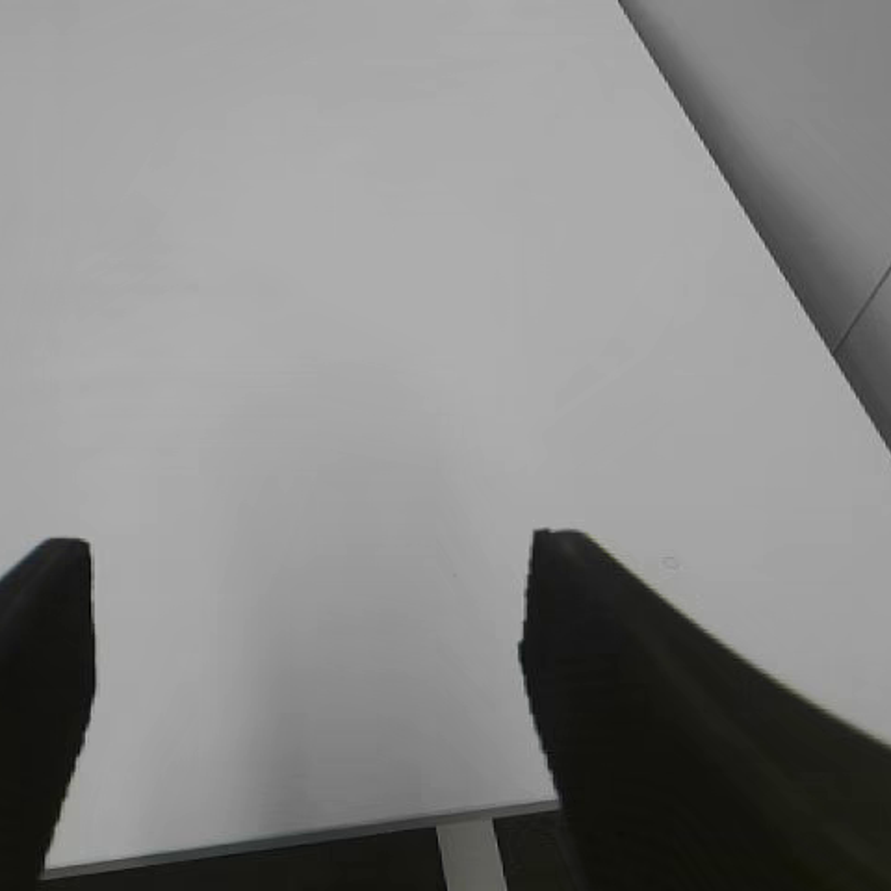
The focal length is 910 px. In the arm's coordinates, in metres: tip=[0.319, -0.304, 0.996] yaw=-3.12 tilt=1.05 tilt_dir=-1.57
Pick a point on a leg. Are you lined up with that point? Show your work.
Leg: pixel (470, 858)
Where the gripper would land, going straight down: (277, 888)
Offset right in the picture ≈ 0.071 m
Offset up in the picture ≈ 0.012 m
Picture right, in the arm's axes = (cos(yaw), sin(yaw)) = (cos(-3.12), sin(-3.12)) = (-1.000, -0.022)
Picture up, in the arm's axes = (-sin(yaw), cos(yaw)) = (0.022, -1.000)
Move = offset right · picture right + offset up · picture up = 0.071 · (-1.000, -0.022) + 0.012 · (0.022, -1.000) = (-0.071, -0.014) m
Goal = tip + move = (0.319, -0.304) + (-0.071, -0.014) = (0.248, -0.318) m
Length of the move = √((-0.071)² + (-0.014)²) = 0.072 m
Lined up (within 0.02 m)? 0.072 ≥ 0.02, so no
